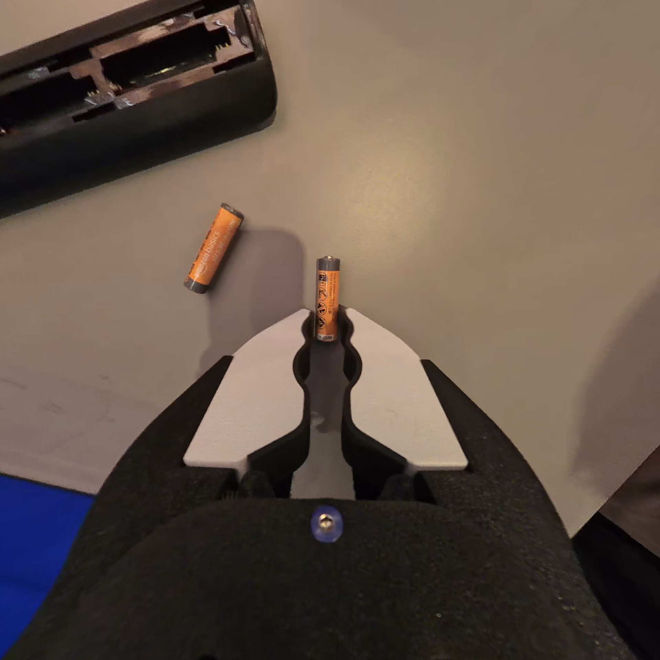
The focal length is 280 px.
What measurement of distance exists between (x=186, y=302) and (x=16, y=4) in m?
0.12

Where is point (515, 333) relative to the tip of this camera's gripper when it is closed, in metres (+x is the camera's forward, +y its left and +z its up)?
(0.010, -0.104, -0.010)

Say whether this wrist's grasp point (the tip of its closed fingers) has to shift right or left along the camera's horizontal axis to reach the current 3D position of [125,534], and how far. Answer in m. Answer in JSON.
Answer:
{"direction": "left", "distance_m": 0.036}

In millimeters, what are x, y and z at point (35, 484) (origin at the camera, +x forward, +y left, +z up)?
(172, 183, -96)

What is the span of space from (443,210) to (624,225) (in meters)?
0.09

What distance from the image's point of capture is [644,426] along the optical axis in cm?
17.6

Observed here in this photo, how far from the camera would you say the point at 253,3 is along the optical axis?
93mm

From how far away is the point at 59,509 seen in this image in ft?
0.54

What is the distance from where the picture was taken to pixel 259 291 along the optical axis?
14.3 cm

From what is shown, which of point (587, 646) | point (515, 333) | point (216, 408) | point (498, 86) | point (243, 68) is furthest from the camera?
point (515, 333)

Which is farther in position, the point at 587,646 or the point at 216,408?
the point at 216,408

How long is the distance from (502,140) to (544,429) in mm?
167

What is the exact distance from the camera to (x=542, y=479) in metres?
0.19

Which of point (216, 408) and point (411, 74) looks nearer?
point (216, 408)

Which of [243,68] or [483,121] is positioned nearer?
[243,68]

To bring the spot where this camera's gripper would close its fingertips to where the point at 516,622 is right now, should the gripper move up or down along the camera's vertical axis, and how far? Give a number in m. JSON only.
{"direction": "down", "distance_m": 0.050}

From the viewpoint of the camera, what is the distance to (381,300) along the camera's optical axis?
147 millimetres

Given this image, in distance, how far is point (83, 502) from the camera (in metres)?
0.17

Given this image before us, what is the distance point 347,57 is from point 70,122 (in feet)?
0.36

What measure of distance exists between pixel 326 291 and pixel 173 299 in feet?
0.26

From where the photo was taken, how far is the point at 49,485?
0.18m

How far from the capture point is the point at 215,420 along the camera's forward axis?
0.07m

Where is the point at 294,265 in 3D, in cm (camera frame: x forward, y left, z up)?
(14.0, 1.8, 3.3)

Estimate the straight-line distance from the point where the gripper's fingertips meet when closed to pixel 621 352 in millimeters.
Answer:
171

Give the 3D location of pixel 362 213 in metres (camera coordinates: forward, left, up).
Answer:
(0.133, -0.016, 0.056)

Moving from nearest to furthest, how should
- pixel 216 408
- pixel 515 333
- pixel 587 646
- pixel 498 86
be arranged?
pixel 587 646 < pixel 216 408 < pixel 498 86 < pixel 515 333
